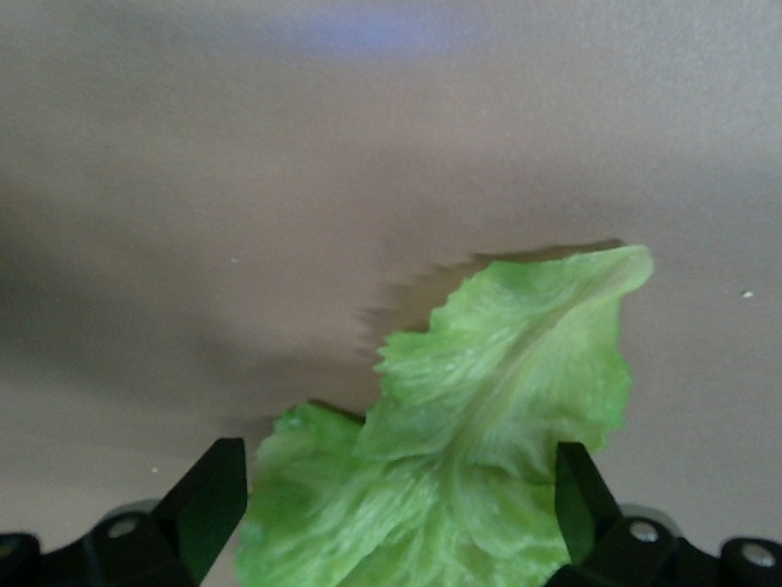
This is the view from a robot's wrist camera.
Input: State the gripper-frame displacement from the fingertips to the green lettuce leaf. No need to be exact. Use a full sentence.
Output: I can touch the green lettuce leaf with my fingertips by moving 0.01 meters right, 0.01 meters down and 0.01 meters back.
